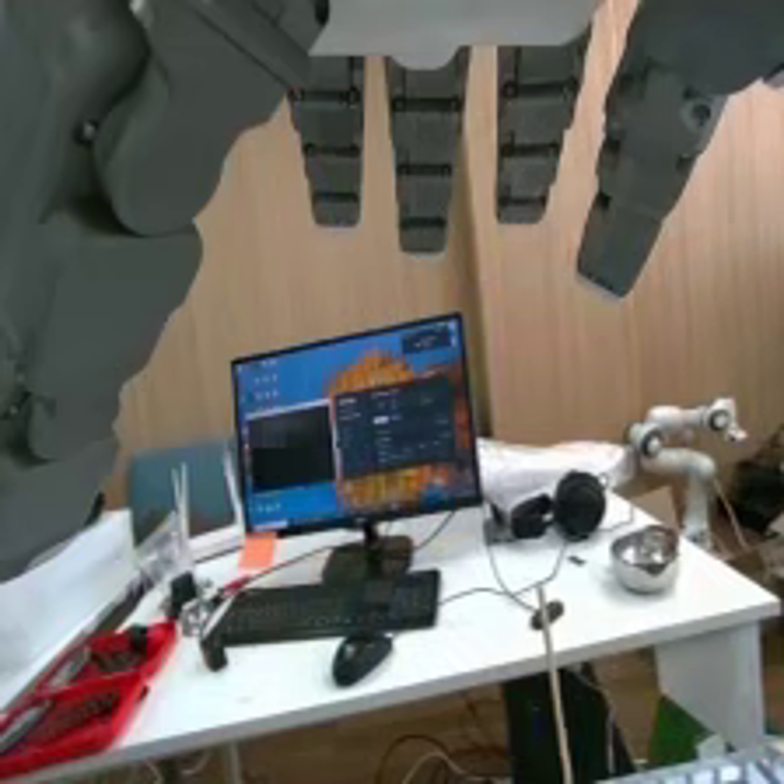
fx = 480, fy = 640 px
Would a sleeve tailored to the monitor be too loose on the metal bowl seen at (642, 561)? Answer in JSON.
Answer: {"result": "yes"}
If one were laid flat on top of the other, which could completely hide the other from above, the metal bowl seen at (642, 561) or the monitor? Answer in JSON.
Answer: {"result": "the monitor"}
